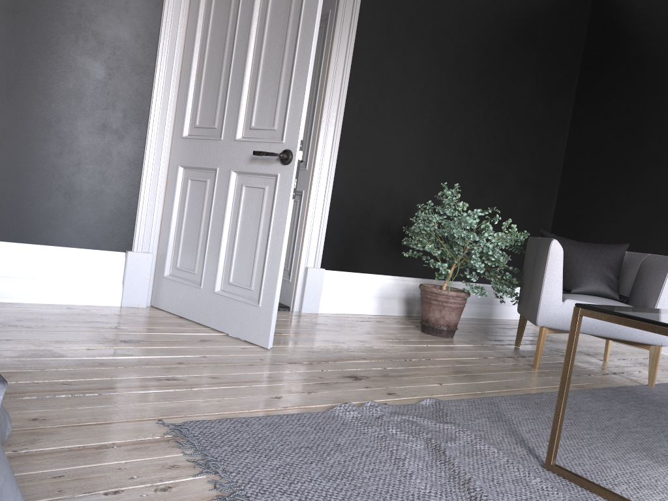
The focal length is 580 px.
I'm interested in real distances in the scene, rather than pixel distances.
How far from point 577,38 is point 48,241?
17.0ft

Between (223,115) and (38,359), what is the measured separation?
168 cm

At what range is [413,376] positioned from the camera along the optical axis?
2904 millimetres

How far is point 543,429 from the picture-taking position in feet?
7.64

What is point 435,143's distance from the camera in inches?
191

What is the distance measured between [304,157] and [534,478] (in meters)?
3.08

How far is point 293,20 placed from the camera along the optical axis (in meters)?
2.97

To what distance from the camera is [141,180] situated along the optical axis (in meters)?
3.49

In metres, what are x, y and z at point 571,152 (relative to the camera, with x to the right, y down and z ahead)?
(2.39, -1.11, 5.83)

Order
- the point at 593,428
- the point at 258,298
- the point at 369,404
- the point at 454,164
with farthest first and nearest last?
the point at 454,164, the point at 258,298, the point at 593,428, the point at 369,404

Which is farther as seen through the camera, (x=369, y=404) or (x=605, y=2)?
(x=605, y=2)

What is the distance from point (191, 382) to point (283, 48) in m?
1.78

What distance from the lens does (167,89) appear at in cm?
350

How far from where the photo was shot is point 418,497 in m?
1.57

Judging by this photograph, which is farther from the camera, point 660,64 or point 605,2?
point 605,2

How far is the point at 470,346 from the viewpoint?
13.1 ft

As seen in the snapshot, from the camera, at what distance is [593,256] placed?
379 cm

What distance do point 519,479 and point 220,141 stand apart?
92.4 inches

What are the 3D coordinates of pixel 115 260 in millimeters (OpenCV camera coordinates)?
(-1306, -9, 3463)

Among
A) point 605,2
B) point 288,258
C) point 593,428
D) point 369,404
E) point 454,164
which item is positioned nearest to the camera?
point 369,404

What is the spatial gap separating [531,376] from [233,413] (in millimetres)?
1984

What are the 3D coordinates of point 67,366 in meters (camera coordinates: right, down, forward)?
(-1.03, 0.40, 2.23)
